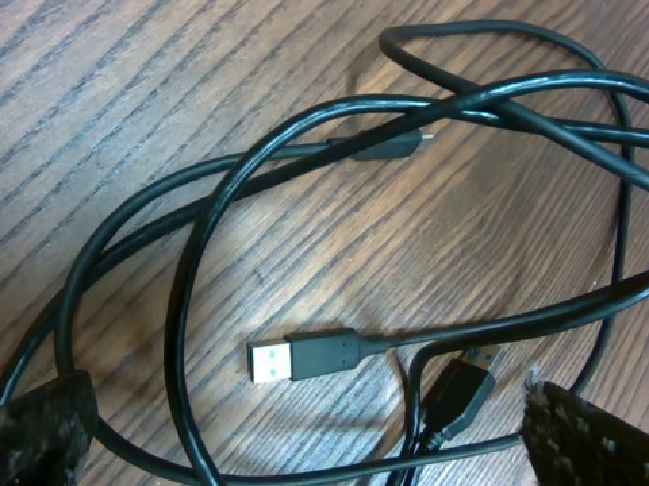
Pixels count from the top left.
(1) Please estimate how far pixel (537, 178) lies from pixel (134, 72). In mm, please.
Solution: The distance of pixel (537, 178) from pixel (134, 72) is about 166 mm.
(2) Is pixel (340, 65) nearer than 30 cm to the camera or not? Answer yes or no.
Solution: Yes
